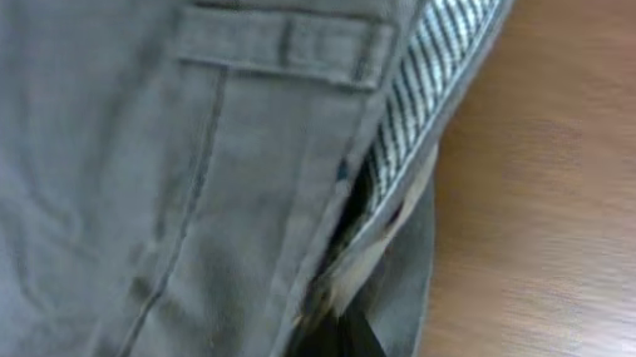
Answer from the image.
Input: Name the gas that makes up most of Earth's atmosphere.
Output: Nitrogen
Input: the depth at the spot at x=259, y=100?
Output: It's 11 cm away.
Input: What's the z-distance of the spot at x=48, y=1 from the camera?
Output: Around 14 cm.
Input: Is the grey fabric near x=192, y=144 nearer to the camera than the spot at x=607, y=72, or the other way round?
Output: Closer: the spot at x=607, y=72
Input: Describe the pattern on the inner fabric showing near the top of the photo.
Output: It has alternating light and dark stripes.
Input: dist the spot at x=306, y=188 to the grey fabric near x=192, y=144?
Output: Looks like 4 cm.
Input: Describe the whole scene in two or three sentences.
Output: A grey garment with visible seams fills the left and middle of a blurry close-up view. Part of a striped inner fabric shows along its right edge. A brown surface, possibly wood, takes up the right side.
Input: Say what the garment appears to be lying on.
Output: The garment appears to be lying on a brown surface that looks like wood.
